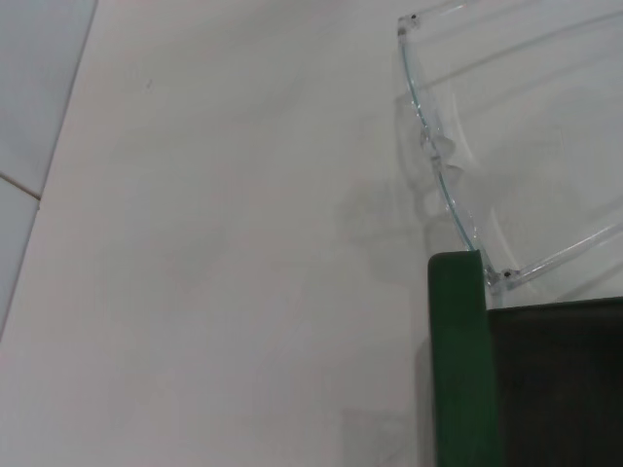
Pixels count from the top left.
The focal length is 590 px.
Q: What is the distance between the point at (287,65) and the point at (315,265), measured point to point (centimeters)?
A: 13.8 centimetres
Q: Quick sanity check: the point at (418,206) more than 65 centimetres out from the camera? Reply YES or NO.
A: NO
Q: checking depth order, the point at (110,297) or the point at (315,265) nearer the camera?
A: the point at (315,265)
